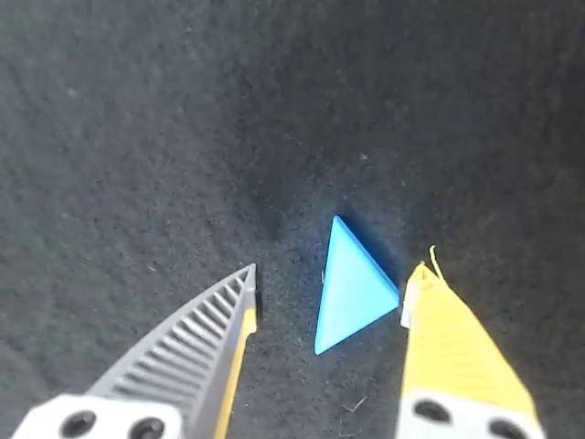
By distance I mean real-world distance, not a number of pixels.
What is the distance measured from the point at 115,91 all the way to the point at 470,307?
12.8 centimetres

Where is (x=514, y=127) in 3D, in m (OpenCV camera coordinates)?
(0.063, -0.024, 0.114)

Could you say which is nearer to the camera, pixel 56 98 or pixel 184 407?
pixel 184 407

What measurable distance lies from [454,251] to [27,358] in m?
0.155

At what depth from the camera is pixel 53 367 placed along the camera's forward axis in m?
0.155

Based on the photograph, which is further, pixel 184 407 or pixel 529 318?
pixel 529 318

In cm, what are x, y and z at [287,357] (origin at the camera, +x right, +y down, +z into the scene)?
(0.2, 5.0, 14.6)

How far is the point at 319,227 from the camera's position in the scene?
12.7 cm

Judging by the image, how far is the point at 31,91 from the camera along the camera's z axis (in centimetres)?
11.6

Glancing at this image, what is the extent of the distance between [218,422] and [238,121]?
7.5 centimetres

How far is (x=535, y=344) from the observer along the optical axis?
0.141 metres

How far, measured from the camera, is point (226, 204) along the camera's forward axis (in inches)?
4.95

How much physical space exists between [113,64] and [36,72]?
22 mm

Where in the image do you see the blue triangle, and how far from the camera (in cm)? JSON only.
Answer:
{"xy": [352, 293], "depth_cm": 13.4}

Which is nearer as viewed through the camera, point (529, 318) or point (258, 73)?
point (258, 73)

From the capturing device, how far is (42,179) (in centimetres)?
12.6

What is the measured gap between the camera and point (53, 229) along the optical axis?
0.132m

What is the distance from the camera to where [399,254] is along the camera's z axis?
0.131 m
